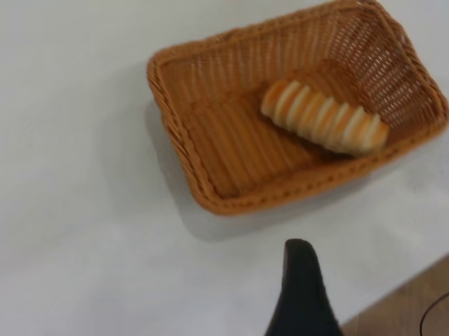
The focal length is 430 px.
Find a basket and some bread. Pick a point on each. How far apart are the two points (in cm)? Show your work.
Basket: at (344, 47), depth ≈ 54.8 cm
Bread: at (342, 127), depth ≈ 46.8 cm
Offset in the image plane ≈ 11.3 cm
Depth offset = 54.8 − 46.8 = 8.0 cm
Straight-line distance = √(offset in the image plane² + depth offset²) = √(11.3² + 8.0²) = 13.8 cm
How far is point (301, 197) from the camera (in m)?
0.406
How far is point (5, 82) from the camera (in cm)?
52.2
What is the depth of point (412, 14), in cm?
62.7
